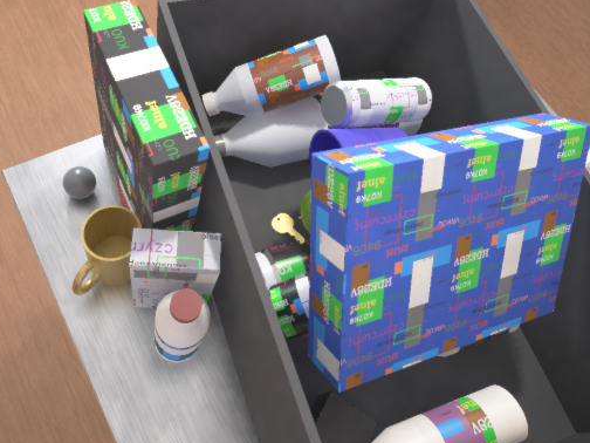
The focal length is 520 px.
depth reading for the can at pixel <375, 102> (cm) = 58.4
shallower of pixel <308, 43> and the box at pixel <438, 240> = box at pixel <438, 240>
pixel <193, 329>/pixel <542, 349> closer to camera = pixel <193, 329>
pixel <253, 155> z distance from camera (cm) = 70.5
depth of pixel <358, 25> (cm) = 74.1
